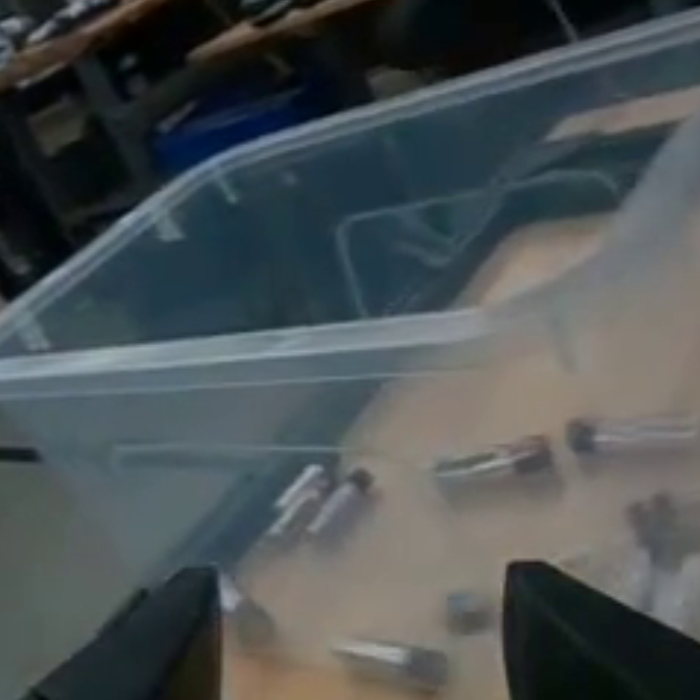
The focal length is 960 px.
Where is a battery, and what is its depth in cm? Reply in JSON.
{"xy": [407, 666], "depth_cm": 33.0}
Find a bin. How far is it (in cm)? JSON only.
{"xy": [439, 277], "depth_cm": 40.4}
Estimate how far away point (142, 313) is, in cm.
40.1
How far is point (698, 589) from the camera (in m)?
0.286
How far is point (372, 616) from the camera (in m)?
0.315
